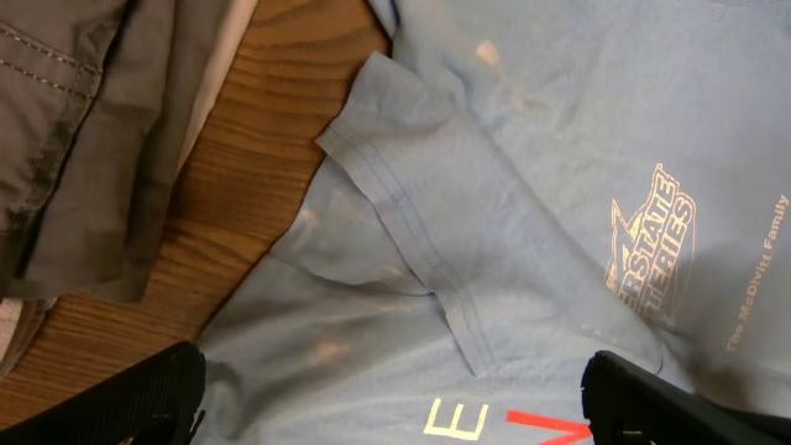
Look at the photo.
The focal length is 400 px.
Operator: my fingertips and the grey garment at pixel <92, 240>: how far apart?
Robot: 4 inches
